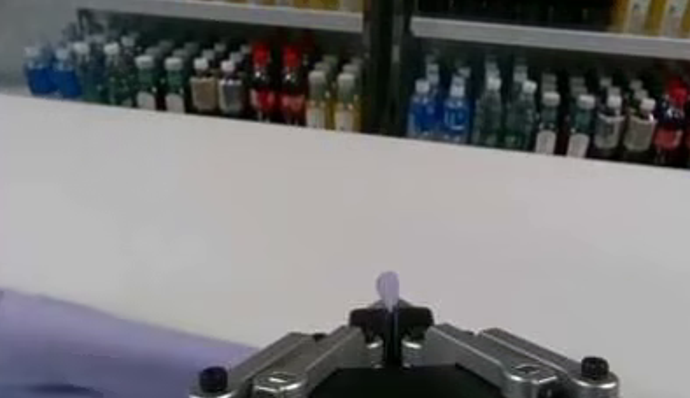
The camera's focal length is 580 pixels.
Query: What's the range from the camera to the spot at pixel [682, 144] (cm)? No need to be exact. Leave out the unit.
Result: 129
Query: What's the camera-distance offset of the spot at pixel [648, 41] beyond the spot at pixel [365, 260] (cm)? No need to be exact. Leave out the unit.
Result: 78
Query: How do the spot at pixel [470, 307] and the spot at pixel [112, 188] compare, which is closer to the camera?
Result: spot at pixel [470, 307]
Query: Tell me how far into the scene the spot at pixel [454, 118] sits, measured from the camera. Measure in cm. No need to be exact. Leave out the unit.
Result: 136
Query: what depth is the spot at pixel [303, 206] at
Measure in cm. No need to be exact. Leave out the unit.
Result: 46
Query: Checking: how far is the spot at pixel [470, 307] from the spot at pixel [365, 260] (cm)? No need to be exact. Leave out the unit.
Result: 8
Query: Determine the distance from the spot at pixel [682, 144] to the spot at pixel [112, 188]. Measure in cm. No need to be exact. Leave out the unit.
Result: 127
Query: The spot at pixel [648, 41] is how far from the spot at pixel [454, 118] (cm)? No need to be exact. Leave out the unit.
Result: 45
